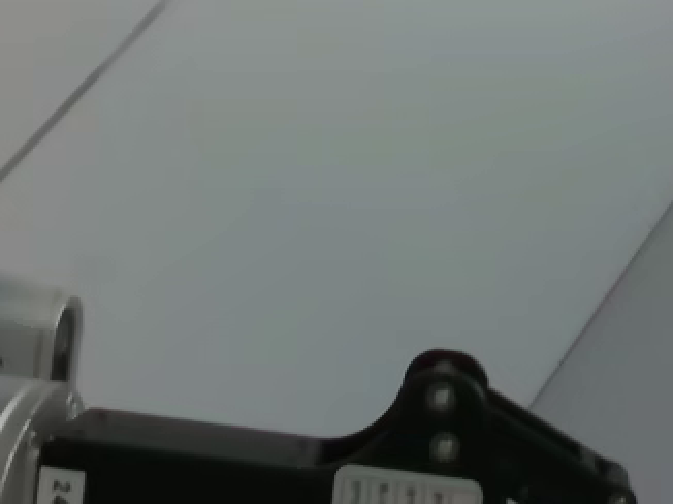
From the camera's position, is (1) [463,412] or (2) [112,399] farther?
(2) [112,399]

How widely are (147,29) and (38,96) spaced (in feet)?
0.240

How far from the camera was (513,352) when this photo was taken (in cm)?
85.6

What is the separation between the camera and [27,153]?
2.252 feet

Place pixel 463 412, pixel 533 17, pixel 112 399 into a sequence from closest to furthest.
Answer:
pixel 463 412 → pixel 112 399 → pixel 533 17

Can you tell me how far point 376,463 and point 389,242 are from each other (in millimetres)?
584

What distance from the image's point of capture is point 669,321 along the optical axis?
82.4cm

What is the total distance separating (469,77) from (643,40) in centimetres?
15.6

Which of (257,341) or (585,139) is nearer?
(257,341)

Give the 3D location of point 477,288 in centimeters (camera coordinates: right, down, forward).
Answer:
(9.5, 2.5, 83.9)

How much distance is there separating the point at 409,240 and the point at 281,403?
0.438 feet

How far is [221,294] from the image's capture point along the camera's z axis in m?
0.748

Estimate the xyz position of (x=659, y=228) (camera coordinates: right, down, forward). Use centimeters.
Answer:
(23.8, -1.7, 90.7)

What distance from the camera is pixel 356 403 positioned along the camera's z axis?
0.799 metres

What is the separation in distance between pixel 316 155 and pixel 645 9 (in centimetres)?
29.0

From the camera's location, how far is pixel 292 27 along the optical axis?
0.760 metres

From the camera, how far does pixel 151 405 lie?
0.733 metres

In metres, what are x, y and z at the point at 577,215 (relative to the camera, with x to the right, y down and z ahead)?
(0.170, -0.025, 0.876)

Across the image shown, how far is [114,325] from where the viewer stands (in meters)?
0.718

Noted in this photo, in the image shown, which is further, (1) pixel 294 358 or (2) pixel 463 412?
(1) pixel 294 358

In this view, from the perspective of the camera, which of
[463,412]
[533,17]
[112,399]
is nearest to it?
[463,412]

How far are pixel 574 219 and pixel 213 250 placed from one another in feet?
0.902

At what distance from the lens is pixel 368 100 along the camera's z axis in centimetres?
78.9
